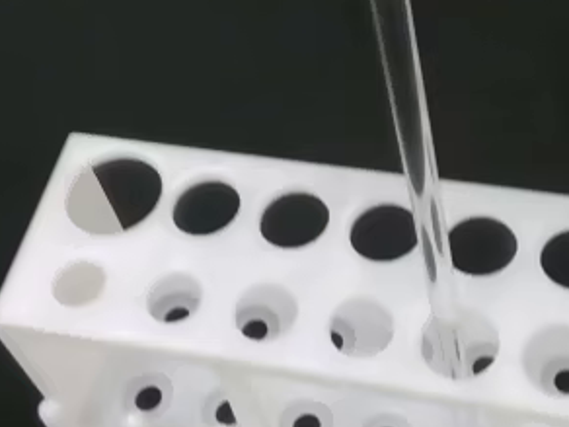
What's the camera's distance to the spot at (x=219, y=53)? Reply in plain English.
Roughly 52.9 centimetres.
The spot at (x=386, y=116) — depth? Reply in plain English.
About 49.6 centimetres.
Compute the depth of the spot at (x=566, y=38) in camera coordinates. Reply in plain English.
It's roughly 50.4 centimetres from the lens.
